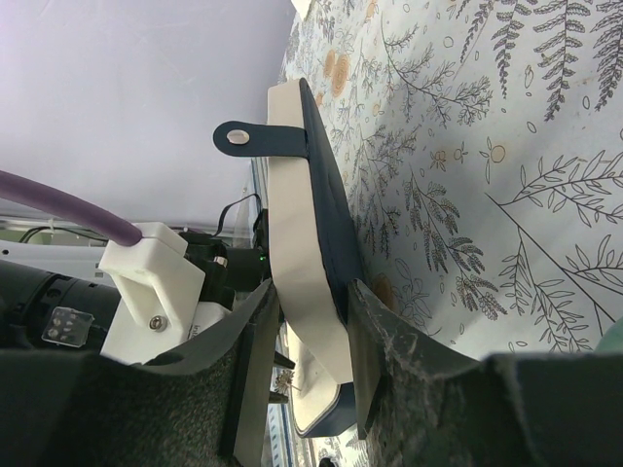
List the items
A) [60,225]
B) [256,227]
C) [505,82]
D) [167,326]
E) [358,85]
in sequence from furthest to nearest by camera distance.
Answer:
[60,225]
[256,227]
[358,85]
[505,82]
[167,326]

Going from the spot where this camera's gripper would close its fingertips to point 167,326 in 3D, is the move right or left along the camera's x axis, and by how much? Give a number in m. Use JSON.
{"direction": "left", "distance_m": 0.049}

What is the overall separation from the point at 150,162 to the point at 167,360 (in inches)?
28.91

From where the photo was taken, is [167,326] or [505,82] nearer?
[167,326]

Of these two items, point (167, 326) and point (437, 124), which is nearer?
point (167, 326)

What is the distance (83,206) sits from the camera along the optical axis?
10.8 cm

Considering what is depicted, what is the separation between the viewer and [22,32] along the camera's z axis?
53.2cm

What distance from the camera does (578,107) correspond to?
0.140m

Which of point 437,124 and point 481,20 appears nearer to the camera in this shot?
point 481,20

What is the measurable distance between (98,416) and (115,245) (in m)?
0.097

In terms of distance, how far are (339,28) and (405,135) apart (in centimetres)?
19.1

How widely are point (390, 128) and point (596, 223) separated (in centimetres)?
16.0

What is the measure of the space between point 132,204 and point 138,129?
0.609 ft

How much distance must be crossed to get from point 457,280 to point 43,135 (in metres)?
0.731

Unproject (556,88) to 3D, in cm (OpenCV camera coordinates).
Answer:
(9.6, -5.9, 14.9)

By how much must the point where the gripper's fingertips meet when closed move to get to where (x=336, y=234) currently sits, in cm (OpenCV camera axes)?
(1.0, -2.0, 2.0)

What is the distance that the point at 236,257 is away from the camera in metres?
0.510

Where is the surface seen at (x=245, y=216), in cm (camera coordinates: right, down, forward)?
(-13.7, -4.2, 75.5)

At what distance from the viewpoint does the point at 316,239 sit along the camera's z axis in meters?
0.144

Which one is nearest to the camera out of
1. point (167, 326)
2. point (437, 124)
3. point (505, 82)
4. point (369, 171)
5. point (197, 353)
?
point (197, 353)

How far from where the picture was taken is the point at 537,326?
14.9 centimetres

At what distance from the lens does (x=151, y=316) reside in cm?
13.1

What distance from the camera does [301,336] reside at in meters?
0.155

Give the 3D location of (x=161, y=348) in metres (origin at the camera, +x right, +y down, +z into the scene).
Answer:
(-0.051, 0.037, 0.127)

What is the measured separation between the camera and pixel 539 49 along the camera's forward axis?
6.19 inches

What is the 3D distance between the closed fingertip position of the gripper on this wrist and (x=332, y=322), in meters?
0.016

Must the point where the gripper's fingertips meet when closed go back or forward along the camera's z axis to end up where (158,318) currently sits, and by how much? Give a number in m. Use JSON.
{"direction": "back", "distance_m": 0.020}
